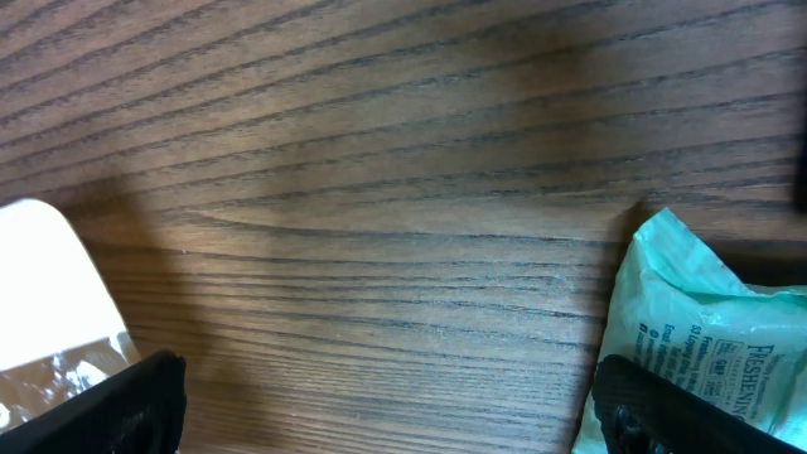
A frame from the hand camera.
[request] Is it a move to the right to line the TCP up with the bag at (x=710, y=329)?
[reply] Yes
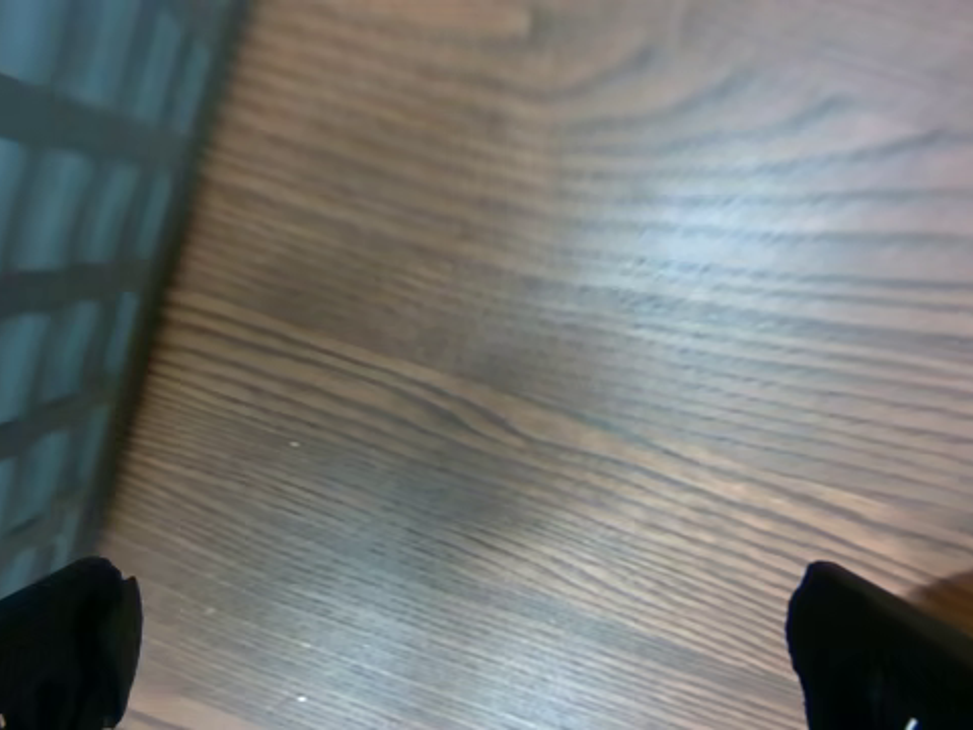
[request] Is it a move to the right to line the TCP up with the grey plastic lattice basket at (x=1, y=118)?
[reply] No
